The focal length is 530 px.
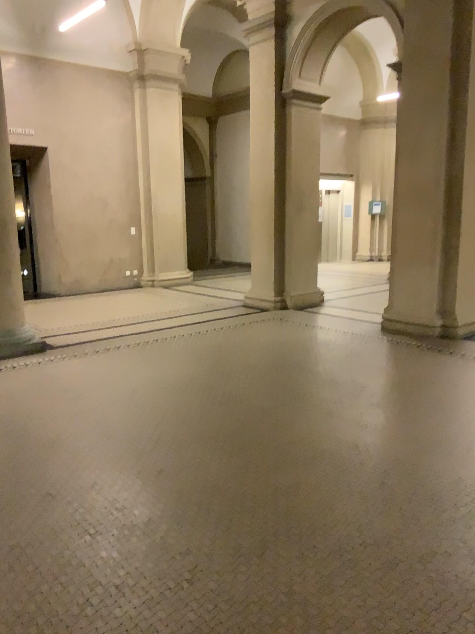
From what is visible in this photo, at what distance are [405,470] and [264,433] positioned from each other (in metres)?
0.93

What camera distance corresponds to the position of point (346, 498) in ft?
8.70

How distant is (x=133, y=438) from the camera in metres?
3.40

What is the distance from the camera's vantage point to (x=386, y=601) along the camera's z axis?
1.96 metres

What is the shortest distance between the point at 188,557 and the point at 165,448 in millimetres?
1068

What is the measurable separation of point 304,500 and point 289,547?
1.25 feet

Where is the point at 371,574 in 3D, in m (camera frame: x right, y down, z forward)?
(0.54, 1.06, 2.11)

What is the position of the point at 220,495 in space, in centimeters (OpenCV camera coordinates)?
(-8, 95, 270)

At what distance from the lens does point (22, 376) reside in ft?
15.2

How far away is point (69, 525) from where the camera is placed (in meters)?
2.45

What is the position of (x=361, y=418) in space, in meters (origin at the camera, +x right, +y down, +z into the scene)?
(0.86, 0.75, 3.65)

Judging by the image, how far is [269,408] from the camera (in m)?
3.88

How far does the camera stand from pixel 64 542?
2.32 metres

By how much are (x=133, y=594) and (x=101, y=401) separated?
216 cm

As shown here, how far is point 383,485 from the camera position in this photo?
2.76 meters

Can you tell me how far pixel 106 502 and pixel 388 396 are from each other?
7.66 feet

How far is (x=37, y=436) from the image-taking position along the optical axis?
343 centimetres
